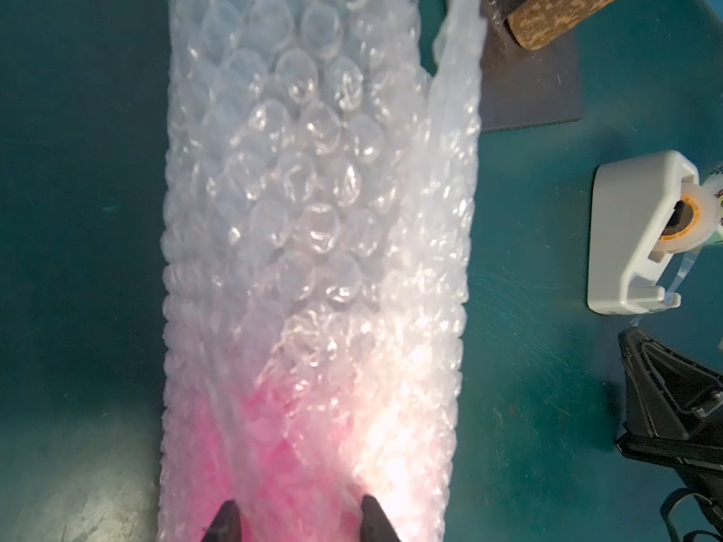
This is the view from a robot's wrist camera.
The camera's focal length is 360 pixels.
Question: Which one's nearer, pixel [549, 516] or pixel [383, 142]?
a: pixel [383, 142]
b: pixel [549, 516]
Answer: a

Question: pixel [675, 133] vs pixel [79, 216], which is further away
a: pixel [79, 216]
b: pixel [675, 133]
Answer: b

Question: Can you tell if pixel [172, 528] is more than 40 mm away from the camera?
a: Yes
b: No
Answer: a

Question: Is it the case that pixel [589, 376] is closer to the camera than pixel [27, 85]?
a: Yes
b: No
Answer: b

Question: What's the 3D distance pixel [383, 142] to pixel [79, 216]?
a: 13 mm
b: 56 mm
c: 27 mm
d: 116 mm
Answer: d

